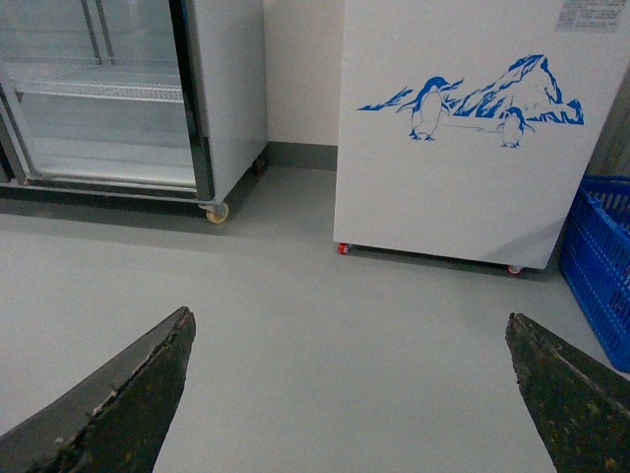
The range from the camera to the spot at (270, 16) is 113 cm.
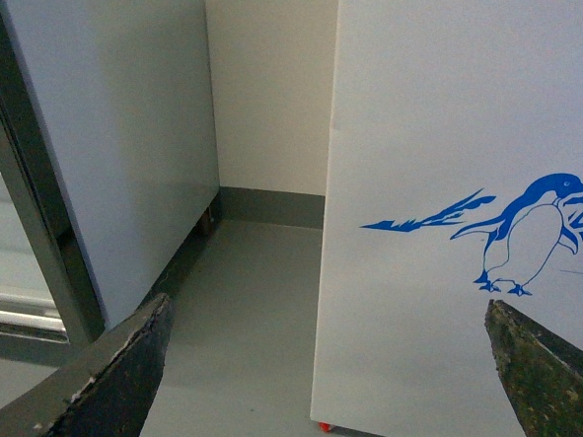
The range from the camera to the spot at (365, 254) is 39 cm.
